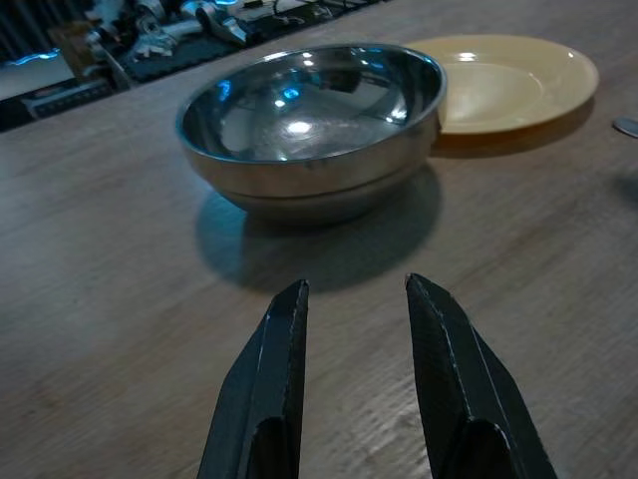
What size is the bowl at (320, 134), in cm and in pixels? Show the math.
Actual size ≈ 13.3 cm
Endpoints: (186, 156), (437, 116)
Size in the image = √((437 − 186)² + (156 − 116)²) = 254 px
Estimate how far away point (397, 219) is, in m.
0.232
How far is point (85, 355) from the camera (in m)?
0.190
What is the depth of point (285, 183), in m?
0.193
